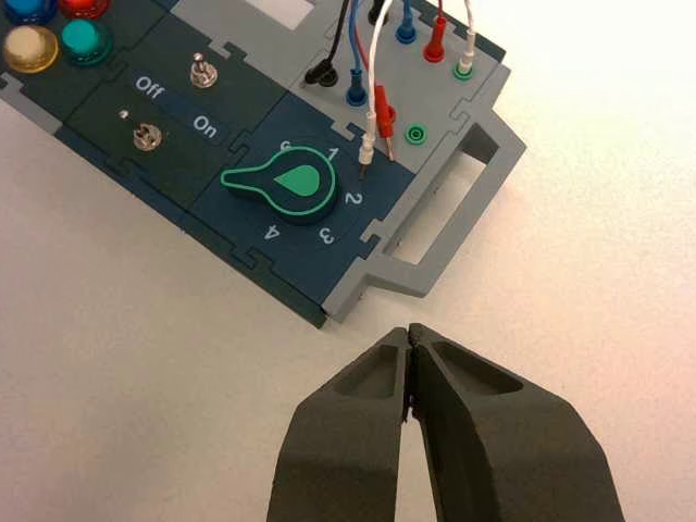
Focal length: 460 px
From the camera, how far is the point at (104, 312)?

In this image, the depth of the point at (104, 312) is roughly 14.3 in.

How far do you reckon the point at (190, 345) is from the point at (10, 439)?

The direct distance between the point at (190, 345) and the point at (10, 439) works out to 5.5 in.

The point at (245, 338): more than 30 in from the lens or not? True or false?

False.

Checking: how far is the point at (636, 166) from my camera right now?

From where the picture was taken, the point at (636, 166) is about 14.3 in away.

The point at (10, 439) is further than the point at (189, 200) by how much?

From the camera, the point at (10, 439) is more distant than the point at (189, 200) by 2.3 in.

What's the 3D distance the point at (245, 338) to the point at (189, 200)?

In the real scene, the point at (245, 338) and the point at (189, 200) are separated by 4.6 in, point to point.

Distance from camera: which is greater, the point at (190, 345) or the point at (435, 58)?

Between the point at (190, 345) and the point at (435, 58), the greater distance from the camera belongs to the point at (190, 345).

